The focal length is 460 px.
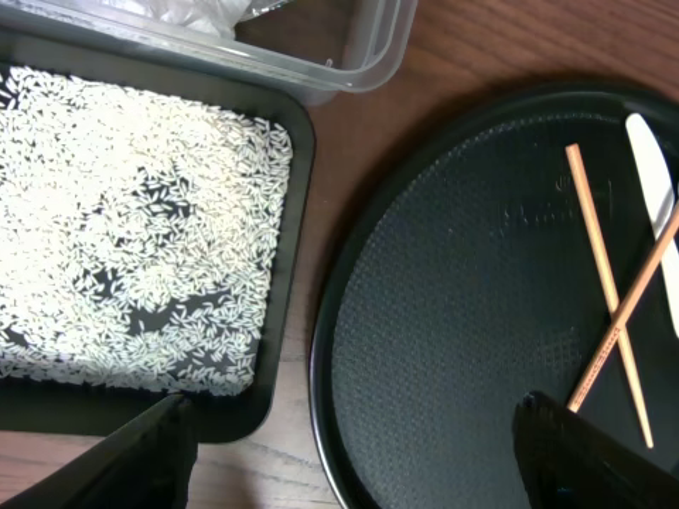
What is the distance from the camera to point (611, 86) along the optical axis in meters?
0.286

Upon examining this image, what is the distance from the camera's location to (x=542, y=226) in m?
0.300

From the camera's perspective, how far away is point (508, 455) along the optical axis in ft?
1.049

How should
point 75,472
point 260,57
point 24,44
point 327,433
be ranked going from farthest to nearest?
point 327,433, point 24,44, point 260,57, point 75,472

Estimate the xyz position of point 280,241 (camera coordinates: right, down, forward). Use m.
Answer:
(-0.034, -0.008, 0.273)

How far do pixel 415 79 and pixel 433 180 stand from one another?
0.062 m

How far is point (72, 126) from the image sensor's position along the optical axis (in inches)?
9.72

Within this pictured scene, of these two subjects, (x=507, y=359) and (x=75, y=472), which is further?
(x=507, y=359)

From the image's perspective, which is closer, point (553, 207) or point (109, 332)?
point (109, 332)

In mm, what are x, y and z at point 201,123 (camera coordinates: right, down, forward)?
(-76, -72, 257)

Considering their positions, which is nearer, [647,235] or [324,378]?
[324,378]

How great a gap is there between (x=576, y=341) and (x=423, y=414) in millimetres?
121

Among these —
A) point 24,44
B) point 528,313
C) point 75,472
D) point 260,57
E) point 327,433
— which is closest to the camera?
point 75,472

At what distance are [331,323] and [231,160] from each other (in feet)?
0.365

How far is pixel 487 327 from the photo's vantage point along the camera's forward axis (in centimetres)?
30.3

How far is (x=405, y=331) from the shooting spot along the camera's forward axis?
0.294 metres

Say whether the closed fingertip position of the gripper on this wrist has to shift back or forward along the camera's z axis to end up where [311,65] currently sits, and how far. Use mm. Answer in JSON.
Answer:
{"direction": "forward", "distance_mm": 79}

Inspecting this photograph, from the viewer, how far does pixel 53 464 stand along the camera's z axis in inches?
11.30

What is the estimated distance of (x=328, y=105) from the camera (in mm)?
272

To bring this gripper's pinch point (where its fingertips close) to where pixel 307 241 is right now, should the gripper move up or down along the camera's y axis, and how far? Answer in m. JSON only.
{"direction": "up", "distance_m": 0.042}

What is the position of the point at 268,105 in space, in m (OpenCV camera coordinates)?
(-0.040, -0.083, 0.258)

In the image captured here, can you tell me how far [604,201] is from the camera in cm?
30.5

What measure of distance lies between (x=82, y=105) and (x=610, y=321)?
0.359m

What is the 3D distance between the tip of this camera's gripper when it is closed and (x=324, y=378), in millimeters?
194

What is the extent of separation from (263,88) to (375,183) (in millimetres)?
85

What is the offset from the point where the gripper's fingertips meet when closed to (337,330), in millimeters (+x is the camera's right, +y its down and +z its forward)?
(-4, 13, 189)

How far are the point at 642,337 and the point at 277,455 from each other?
0.273m
